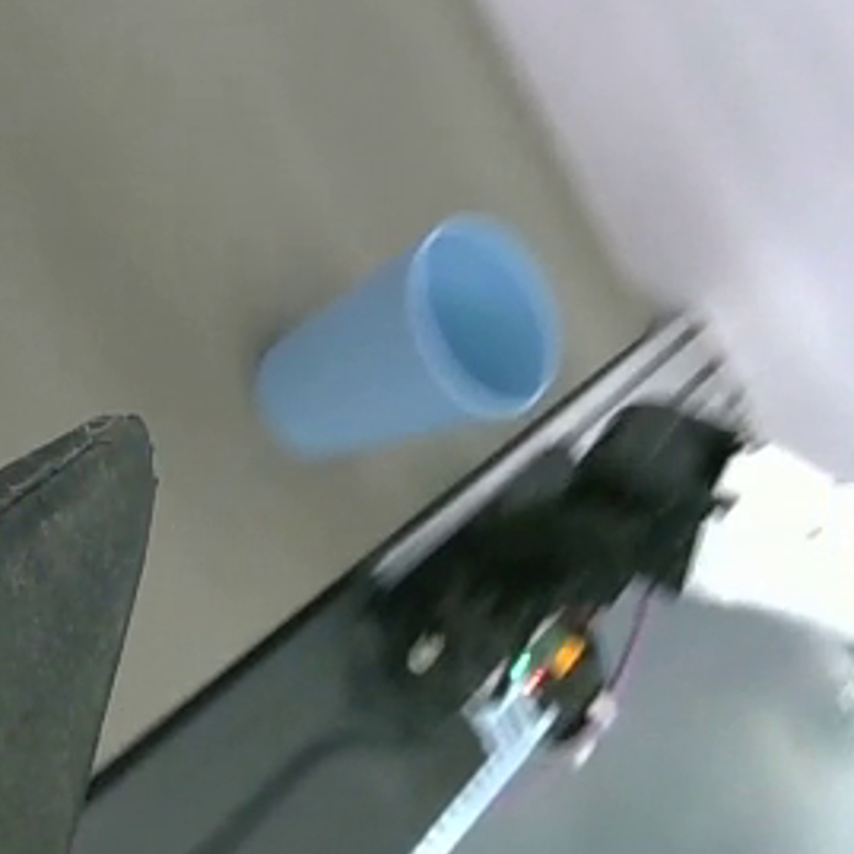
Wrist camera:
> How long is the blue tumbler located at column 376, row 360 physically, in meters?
about 0.149 metres
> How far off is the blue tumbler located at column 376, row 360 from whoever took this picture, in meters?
about 0.531 metres
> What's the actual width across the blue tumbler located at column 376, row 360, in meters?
about 0.074 metres
